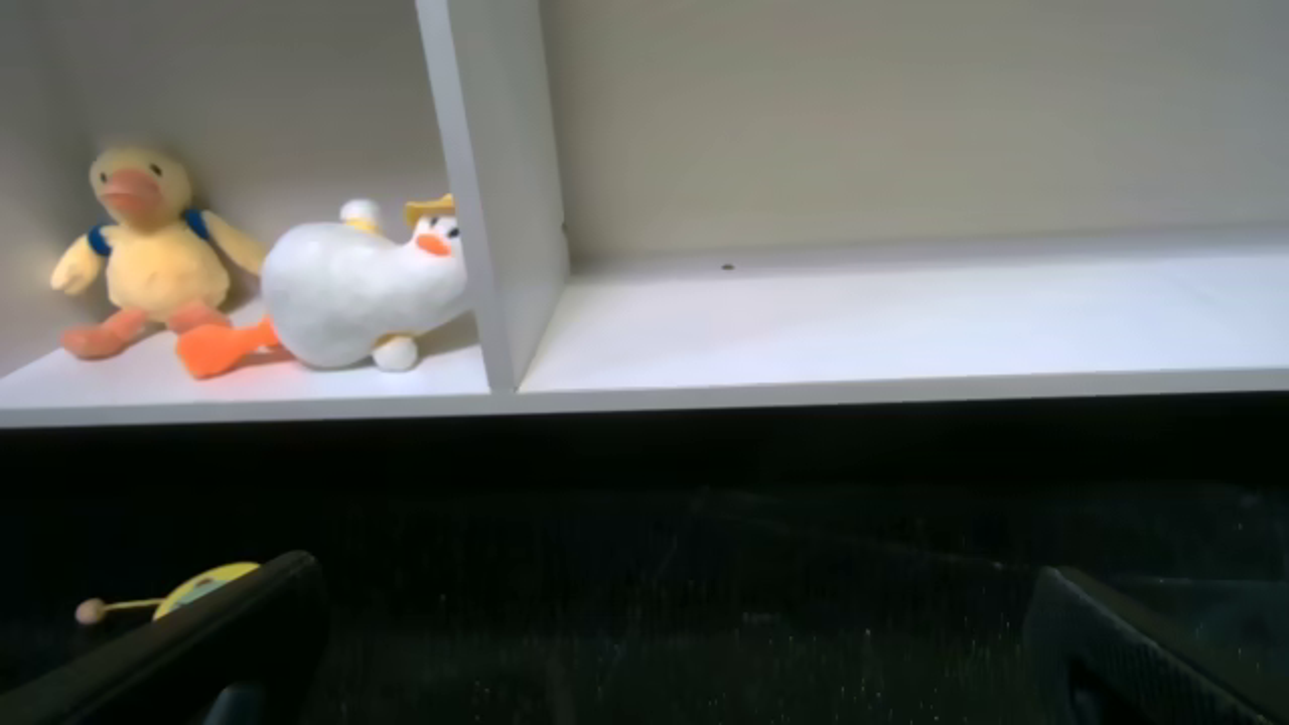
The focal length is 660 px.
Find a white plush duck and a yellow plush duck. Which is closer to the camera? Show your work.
White plush duck: pixel (365, 291), depth: about 32.9 cm
Yellow plush duck: pixel (168, 274), depth: about 40.8 cm
Depths: 32.9 < 40.8
Answer: white plush duck
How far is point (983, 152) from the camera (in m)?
0.453
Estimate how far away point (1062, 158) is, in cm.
45.4
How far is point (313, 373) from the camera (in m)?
0.351
